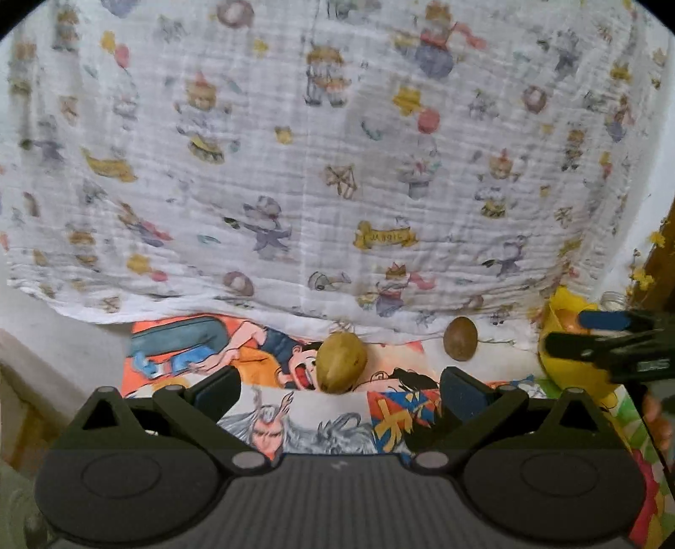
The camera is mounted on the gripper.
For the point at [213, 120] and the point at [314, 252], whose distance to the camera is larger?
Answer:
The point at [314, 252] lies farther out.
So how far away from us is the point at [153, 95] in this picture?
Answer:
Around 21 cm.
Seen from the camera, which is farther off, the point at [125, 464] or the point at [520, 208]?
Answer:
The more distant is the point at [520, 208].
